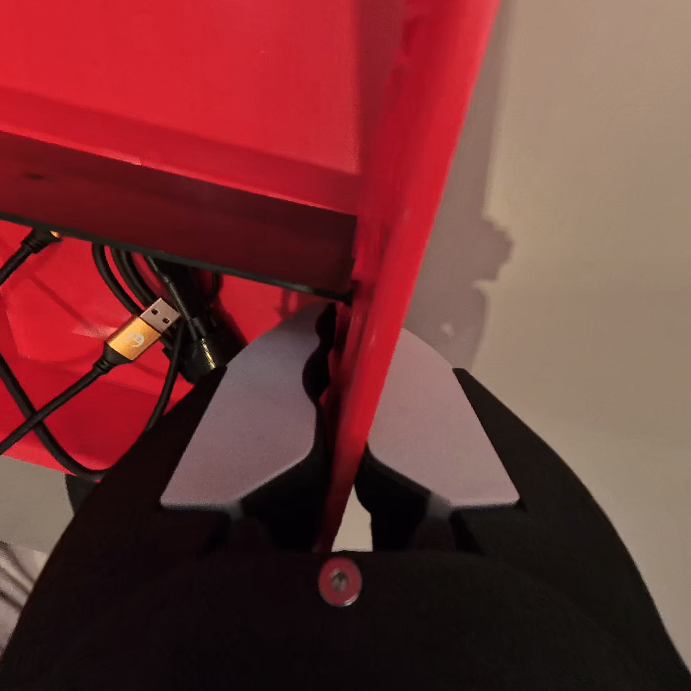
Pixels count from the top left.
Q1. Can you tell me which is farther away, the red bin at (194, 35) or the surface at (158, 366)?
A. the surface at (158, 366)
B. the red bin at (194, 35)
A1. A

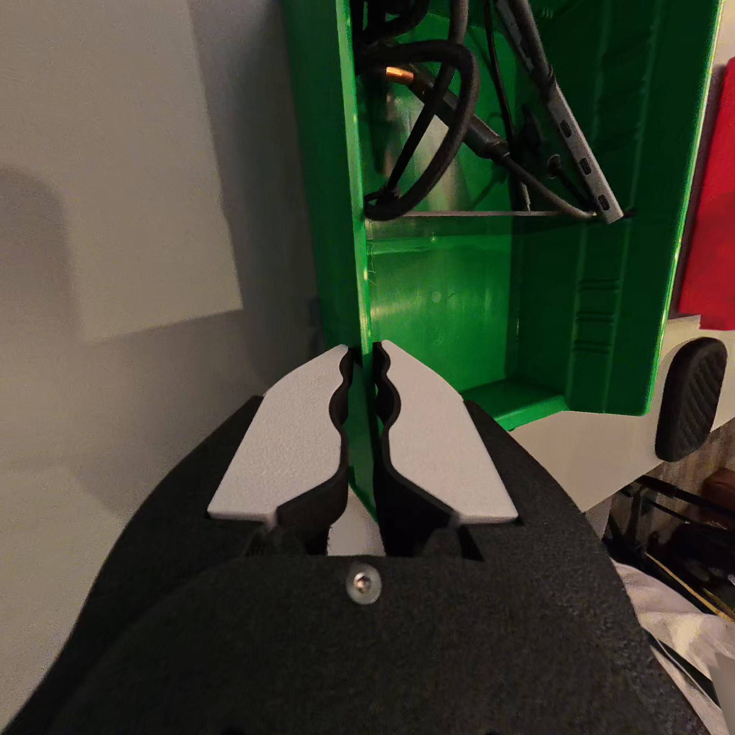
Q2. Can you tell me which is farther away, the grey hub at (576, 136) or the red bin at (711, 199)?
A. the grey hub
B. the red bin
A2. B

